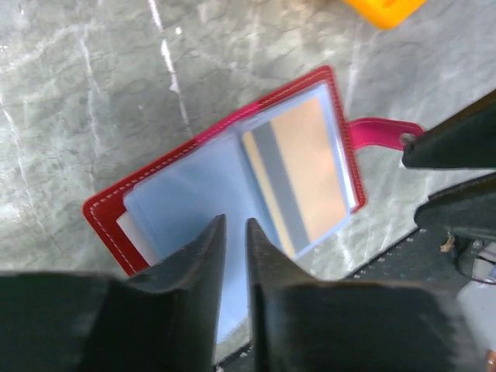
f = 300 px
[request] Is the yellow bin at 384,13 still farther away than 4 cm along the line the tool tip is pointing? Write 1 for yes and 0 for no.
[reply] 1
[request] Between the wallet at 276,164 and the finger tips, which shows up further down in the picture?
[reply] The finger tips
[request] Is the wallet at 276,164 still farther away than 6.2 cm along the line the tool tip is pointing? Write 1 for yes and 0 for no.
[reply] 0
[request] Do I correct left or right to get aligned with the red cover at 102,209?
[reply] Left
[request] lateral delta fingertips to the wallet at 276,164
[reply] Right by 2 cm
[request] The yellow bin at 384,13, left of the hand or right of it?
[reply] Right
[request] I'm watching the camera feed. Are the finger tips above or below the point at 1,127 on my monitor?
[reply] Below
